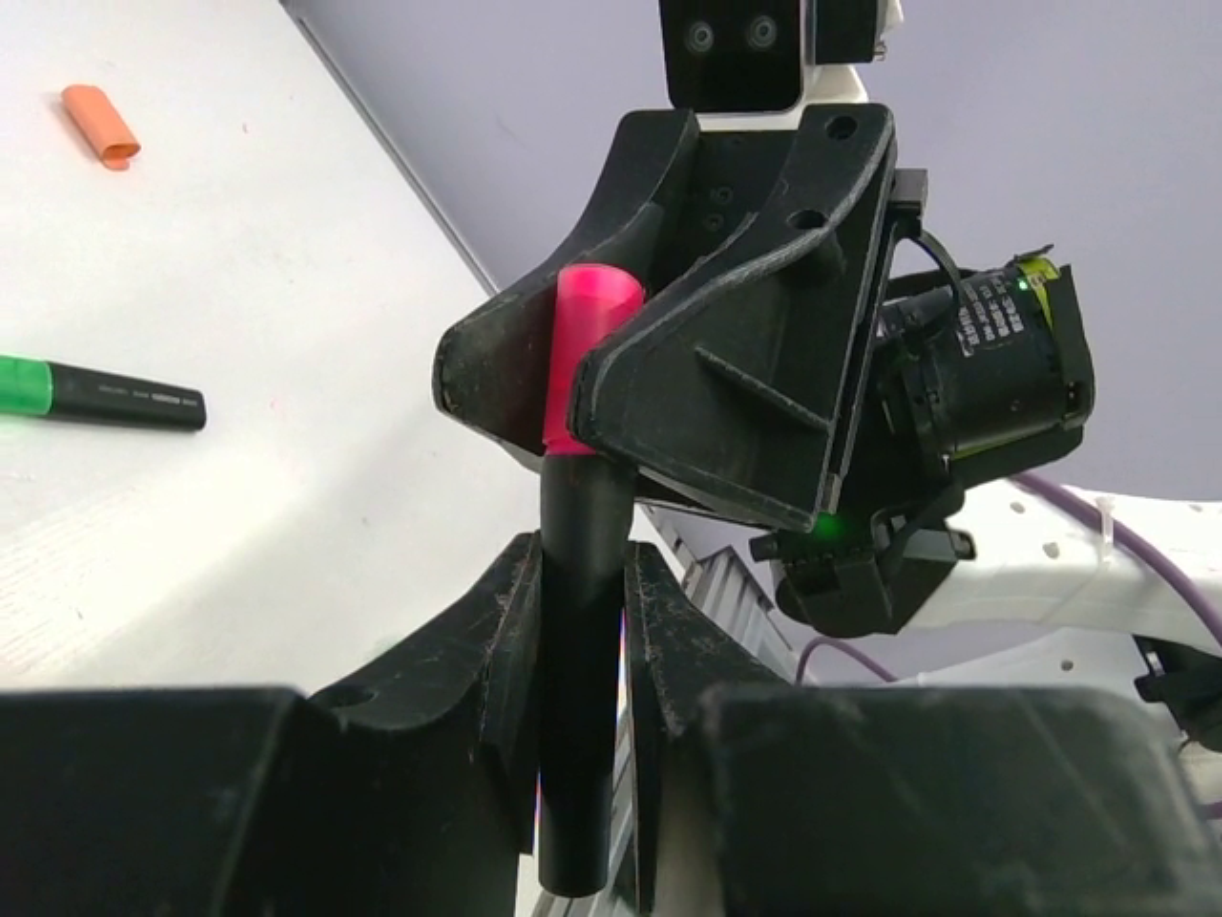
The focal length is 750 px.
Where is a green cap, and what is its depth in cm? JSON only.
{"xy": [27, 390], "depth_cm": 33.2}
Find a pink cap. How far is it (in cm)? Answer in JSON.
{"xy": [600, 297], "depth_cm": 13.5}
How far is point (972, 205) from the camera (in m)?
0.60
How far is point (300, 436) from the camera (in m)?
0.46
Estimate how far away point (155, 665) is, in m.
0.34
